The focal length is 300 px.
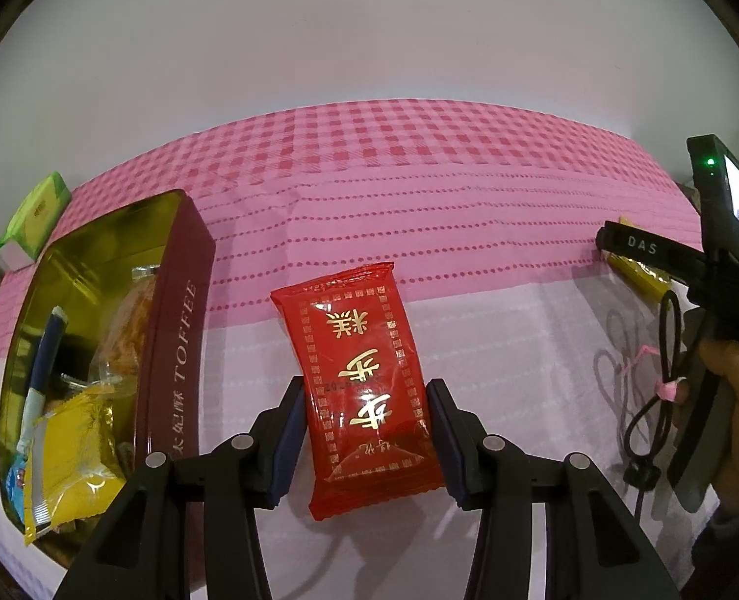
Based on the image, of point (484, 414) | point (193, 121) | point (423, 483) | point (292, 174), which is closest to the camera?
point (423, 483)

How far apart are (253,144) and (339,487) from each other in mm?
314

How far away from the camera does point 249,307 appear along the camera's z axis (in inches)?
6.66

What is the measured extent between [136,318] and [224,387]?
6.9 centimetres

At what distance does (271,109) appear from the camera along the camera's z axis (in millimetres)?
312

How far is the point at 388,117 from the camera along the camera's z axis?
293 millimetres

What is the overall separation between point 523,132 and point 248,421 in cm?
39.9

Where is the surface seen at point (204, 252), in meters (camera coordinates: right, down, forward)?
(-0.108, -0.032, 0.176)

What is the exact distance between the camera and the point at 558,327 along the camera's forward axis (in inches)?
6.26

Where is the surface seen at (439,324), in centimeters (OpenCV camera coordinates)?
(3.8, 1.3, 16.2)

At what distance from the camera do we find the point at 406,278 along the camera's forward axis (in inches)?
7.02

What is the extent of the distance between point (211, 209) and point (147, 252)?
6.5cm

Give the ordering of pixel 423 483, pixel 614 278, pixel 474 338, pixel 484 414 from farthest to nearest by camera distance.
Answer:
pixel 614 278 → pixel 474 338 → pixel 484 414 → pixel 423 483

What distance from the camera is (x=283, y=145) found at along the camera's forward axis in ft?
0.87

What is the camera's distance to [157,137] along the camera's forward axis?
0.29 metres

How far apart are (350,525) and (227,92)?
0.43m

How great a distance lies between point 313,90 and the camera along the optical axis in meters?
0.30

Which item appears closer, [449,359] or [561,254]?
[449,359]

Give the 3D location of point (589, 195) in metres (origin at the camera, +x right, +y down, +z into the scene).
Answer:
(0.222, -0.107, 0.232)

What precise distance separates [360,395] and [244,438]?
4.8 centimetres

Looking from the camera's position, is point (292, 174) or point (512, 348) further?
point (292, 174)

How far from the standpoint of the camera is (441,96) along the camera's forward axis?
0.33 m

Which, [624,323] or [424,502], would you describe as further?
[624,323]
